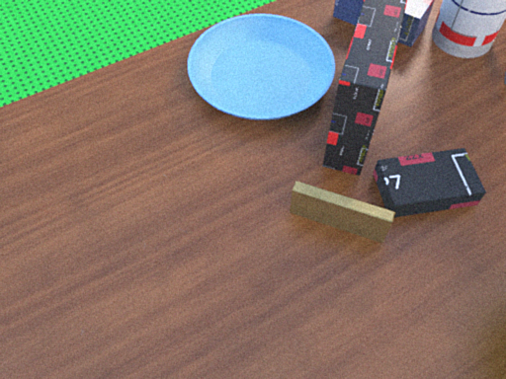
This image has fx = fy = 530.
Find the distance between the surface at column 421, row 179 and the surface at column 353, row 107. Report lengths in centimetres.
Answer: 8.9
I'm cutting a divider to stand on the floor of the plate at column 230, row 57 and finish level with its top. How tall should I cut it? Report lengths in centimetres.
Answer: 1.6
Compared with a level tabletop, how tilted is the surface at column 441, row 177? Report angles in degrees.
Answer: 0
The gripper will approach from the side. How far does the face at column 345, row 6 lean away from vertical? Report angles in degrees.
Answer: 0
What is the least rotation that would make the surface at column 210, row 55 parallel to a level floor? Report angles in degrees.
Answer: 31
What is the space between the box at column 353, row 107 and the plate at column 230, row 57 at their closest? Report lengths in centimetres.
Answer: 1.2
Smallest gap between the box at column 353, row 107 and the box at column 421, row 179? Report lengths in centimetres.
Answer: 1.0
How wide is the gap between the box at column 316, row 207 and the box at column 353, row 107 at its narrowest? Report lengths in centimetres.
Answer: 4.4
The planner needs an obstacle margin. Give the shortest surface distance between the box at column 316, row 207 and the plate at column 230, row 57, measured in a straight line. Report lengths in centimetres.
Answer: 7.8
